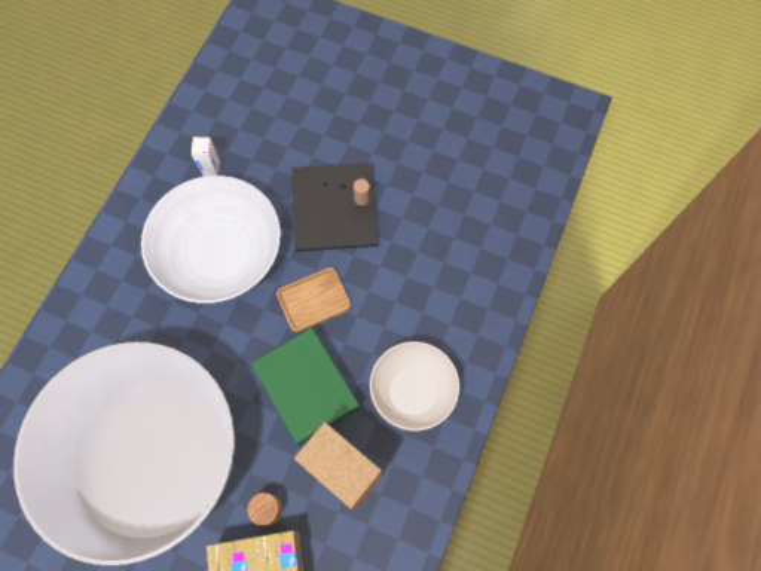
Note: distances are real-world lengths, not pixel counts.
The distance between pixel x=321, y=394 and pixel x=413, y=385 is 5.0 inches.
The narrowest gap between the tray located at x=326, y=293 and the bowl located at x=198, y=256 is 1.3 inches.
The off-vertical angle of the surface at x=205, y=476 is 90 degrees.
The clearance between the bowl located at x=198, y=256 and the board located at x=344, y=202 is 1.3 inches.
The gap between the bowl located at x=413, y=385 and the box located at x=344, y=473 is 2.2 inches.
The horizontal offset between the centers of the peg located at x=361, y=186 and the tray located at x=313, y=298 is 6.7 inches.
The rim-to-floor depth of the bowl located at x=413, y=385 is 1.6 inches.
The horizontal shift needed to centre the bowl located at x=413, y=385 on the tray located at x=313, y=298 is 7.4 inches.
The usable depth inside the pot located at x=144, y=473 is 4.0 inches.
